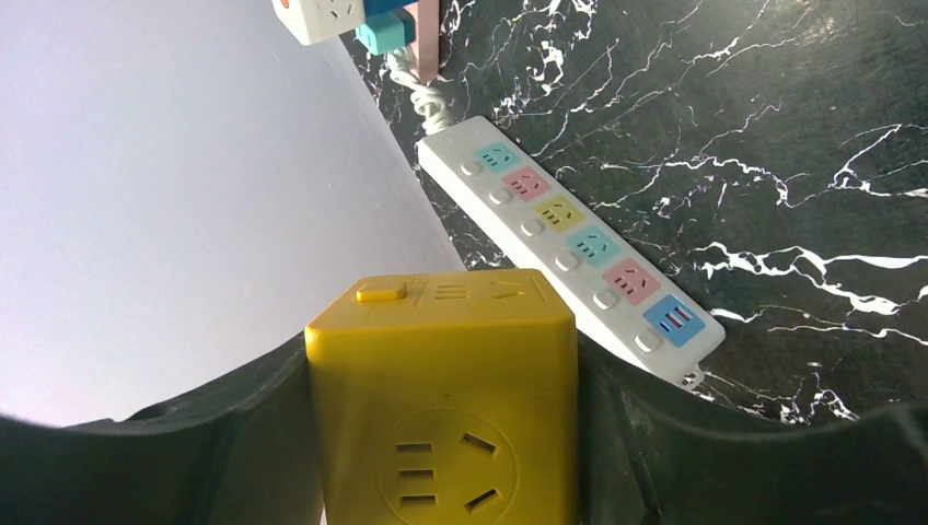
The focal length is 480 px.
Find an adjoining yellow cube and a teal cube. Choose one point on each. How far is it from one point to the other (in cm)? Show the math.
Adjoining yellow cube: at (442, 349), depth ≈ 9.6 cm
Teal cube: at (384, 33), depth ≈ 43.3 cm
Difference across the image ≈ 24.0 cm
Depth difference = 43.3 − 9.6 = 33.7 cm
Total distance = √(difference across the image² + depth difference²) = √(24.0² + 33.7²) = 41.4 cm
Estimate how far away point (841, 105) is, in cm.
21.9
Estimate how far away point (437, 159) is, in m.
0.437
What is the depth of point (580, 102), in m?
0.358
